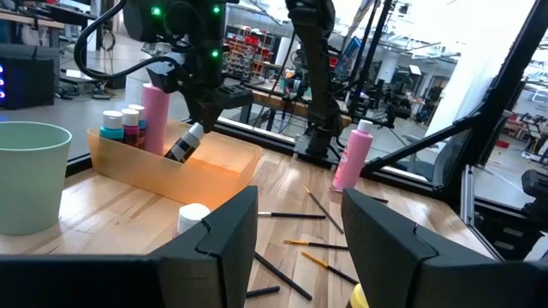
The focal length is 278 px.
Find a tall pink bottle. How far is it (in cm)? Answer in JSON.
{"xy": [157, 116], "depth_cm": 52.2}
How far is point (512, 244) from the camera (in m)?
0.784
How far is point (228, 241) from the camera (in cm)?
6.5
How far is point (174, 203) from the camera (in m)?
0.431
